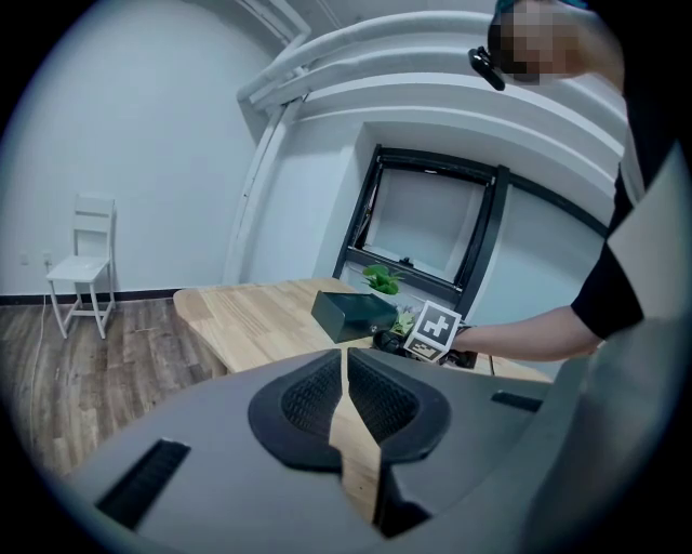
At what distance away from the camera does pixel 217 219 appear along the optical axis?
1218 mm

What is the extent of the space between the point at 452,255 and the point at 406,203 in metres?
0.53

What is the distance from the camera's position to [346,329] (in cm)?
38.8

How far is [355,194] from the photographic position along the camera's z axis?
3.677 feet

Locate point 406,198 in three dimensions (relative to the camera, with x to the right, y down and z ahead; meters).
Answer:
(0.477, -0.584, 1.168)

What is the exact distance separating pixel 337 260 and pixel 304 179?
0.68m

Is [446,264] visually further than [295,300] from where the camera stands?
Yes

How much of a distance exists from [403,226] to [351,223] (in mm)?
407

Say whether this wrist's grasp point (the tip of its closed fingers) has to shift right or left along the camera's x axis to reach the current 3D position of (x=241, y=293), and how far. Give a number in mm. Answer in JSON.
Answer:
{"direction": "left", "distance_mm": 327}

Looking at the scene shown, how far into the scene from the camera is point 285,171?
122.1 centimetres

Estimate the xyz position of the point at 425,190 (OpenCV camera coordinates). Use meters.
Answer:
(0.610, -0.623, 1.087)

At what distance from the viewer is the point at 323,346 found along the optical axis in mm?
360

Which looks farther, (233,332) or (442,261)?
(442,261)

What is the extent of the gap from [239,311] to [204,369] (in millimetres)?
927

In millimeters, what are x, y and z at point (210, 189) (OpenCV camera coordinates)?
(-1150, -712, 1068)

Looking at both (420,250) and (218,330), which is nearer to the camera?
(218,330)

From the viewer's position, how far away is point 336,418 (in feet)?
0.65

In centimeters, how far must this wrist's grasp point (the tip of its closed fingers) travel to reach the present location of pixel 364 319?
31.8

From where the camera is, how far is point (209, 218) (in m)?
1.15

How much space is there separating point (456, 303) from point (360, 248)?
841 mm

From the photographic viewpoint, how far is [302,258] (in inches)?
44.01

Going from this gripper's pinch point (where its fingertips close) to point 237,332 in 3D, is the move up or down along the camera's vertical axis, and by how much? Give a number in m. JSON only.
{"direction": "down", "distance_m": 0.074}

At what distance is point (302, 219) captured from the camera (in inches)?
44.01

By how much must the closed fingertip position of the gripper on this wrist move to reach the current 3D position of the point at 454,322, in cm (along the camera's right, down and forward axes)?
(17.0, 2.8, 11.9)

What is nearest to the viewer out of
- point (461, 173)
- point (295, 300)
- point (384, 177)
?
point (295, 300)

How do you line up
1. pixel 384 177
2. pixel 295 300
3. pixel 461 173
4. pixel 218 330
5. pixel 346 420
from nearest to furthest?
pixel 346 420 < pixel 218 330 < pixel 295 300 < pixel 461 173 < pixel 384 177

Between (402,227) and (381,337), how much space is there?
101.9 centimetres
